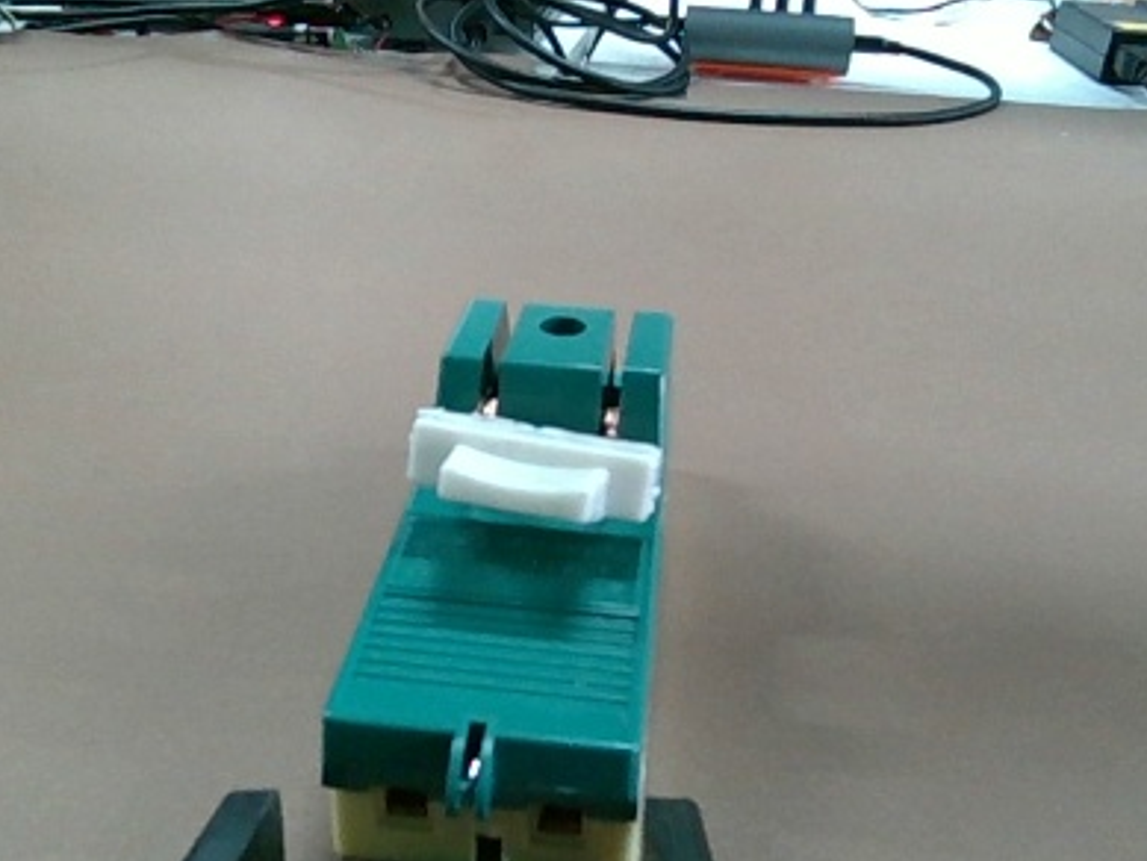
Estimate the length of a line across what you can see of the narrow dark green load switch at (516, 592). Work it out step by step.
Real span ~ 4.1 cm
Endpoints: (379, 582), (652, 602)
Span in the image = sqrt((652 - 379)**2 + (602 - 582)**2) = 274 px
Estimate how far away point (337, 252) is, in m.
0.375
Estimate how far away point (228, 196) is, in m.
0.418
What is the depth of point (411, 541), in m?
0.182
